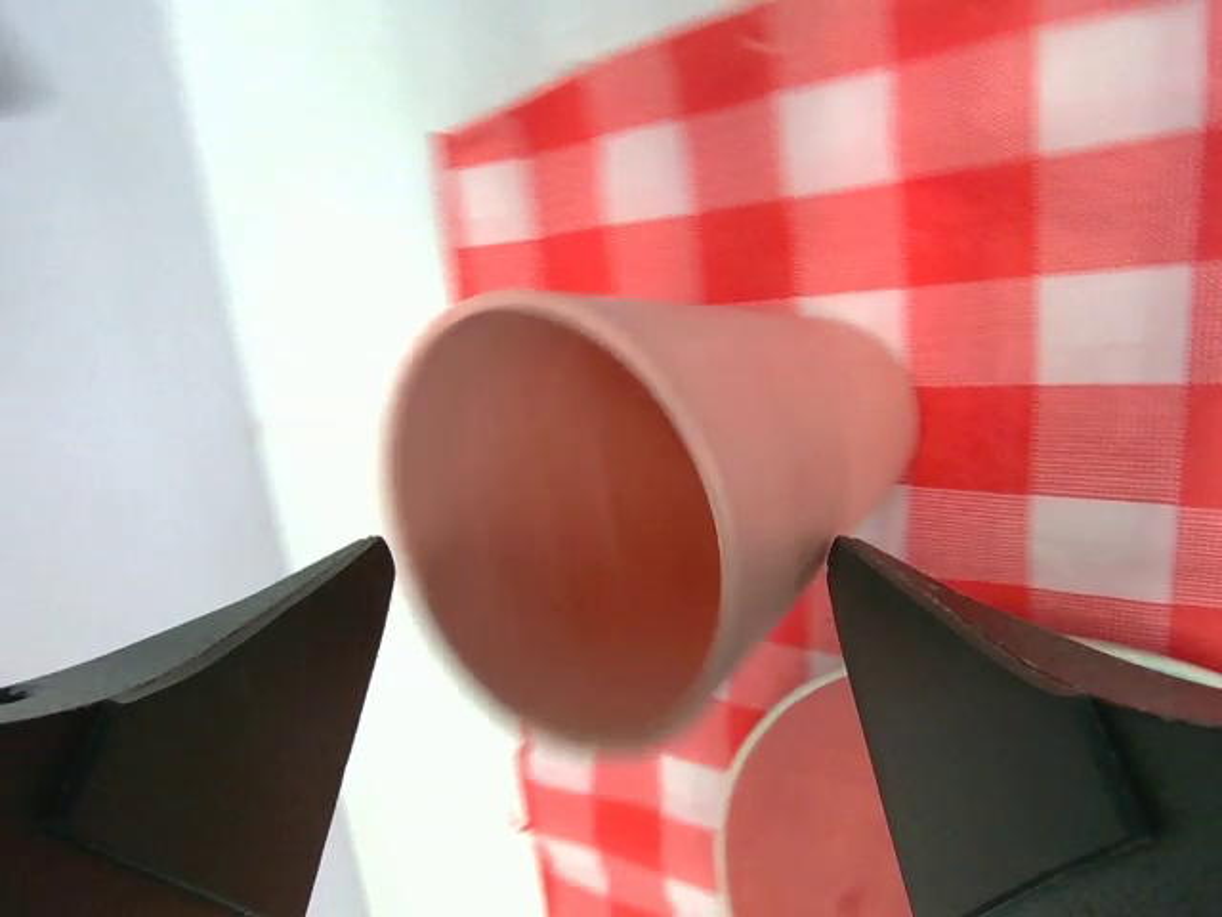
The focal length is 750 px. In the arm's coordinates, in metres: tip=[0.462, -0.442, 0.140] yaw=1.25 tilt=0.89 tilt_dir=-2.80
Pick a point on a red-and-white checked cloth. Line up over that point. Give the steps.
Red-and-white checked cloth: at (978, 180)
Where the gripper would land: (818, 462)
Offset right in the image ~ 0.039 m
Offset up in the image ~ 0.079 m
Image right, in the arm's axes = (cos(yaw), sin(yaw)) = (cos(1.25), sin(1.25)) = (0.315, 0.949)
Image up, in the arm's axes = (-sin(yaw), cos(yaw)) = (-0.949, 0.315)
Move = offset right * image right + offset up * image up = 0.039 * (0.315, 0.949) + 0.079 * (-0.949, 0.315) = (-0.063, 0.062) m
Target = tip + move = (0.462, -0.442) + (-0.063, 0.062) = (0.399, -0.380) m
Distance to move = sqrt((-0.063)**2 + 0.062**2) = 0.088 m
Lined up already (within 0.02 m)? 0.088 >= 0.02, so no
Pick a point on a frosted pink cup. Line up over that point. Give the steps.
Frosted pink cup: at (587, 467)
Where the gripper would land: (818, 462)
Offset right in the image ~ -0.027 m
Offset up in the image ~ 0.010 m
Image right, in the arm's axes = (cos(yaw), sin(yaw)) = (cos(1.25), sin(1.25)) = (0.315, 0.949)
Image up, in the arm's axes = (-sin(yaw), cos(yaw)) = (-0.949, 0.315)
Move = offset right * image right + offset up * image up = -0.027 * (0.315, 0.949) + 0.010 * (-0.949, 0.315) = (-0.018, -0.022) m
Target = tip + move = (0.462, -0.442) + (-0.018, -0.022) = (0.444, -0.464) m
Distance to move = sqrt((-0.018)**2 + (-0.022)**2) = 0.028 m
Lined up already (within 0.02 m)? 0.028 >= 0.02, so no
